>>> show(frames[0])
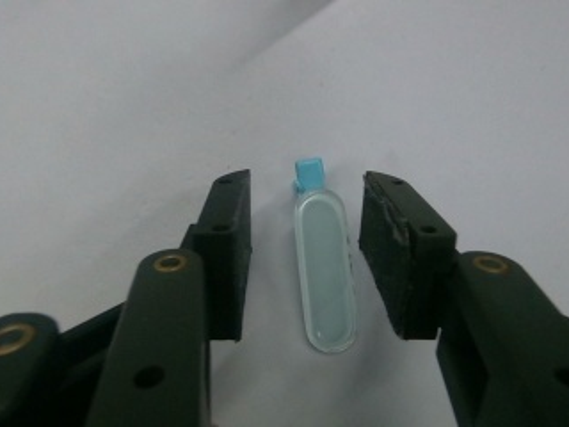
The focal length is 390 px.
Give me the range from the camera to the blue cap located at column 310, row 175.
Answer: 114 millimetres
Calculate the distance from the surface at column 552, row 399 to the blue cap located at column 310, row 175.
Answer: 79 millimetres
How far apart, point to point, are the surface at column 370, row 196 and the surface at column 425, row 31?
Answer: 80 millimetres
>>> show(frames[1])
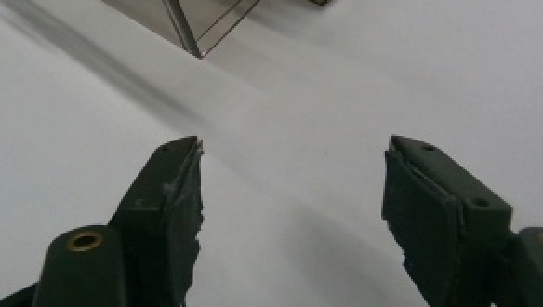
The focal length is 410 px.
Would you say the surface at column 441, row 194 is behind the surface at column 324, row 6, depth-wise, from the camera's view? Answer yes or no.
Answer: No
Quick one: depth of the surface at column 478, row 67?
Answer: 170 millimetres
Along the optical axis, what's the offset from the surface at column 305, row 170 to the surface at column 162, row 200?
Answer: -80 millimetres
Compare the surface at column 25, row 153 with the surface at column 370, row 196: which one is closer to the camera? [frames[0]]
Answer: The surface at column 370, row 196
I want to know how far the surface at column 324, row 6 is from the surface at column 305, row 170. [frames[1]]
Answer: 90 millimetres
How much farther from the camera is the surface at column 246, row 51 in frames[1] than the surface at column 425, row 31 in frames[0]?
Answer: 47 millimetres
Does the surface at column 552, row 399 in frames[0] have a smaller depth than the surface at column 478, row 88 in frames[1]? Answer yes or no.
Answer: Yes
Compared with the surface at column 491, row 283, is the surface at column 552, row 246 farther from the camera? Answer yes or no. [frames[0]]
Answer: Yes
